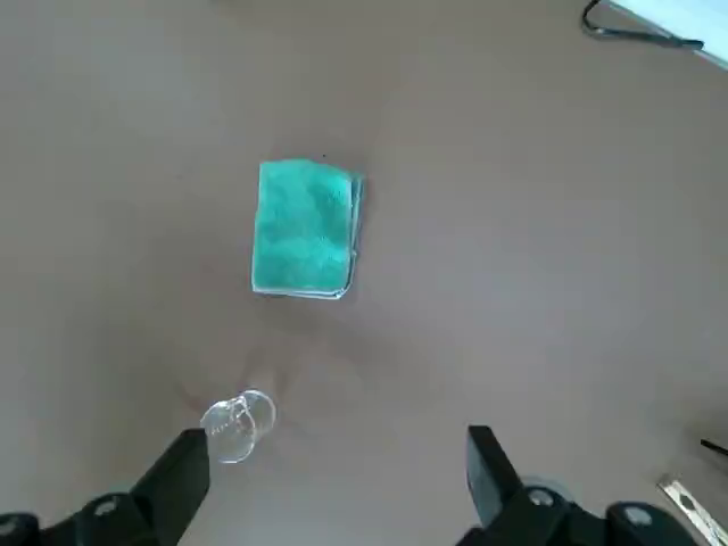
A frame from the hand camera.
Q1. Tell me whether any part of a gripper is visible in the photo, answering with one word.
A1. Yes

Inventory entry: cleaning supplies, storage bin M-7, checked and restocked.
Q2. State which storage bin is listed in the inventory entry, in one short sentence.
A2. The storage bin listed is M-7.

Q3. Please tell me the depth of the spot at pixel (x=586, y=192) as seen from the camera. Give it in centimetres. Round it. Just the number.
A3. 47

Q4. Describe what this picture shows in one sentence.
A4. A folded teal cloth and a small clear container lie on a plain greyish-brown surface, with black gripper fingers at the bottom edge and parts of other objects at the right edge.

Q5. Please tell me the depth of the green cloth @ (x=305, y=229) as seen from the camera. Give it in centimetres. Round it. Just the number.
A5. 49

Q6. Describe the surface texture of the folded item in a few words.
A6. Soft and slightly fuzzy

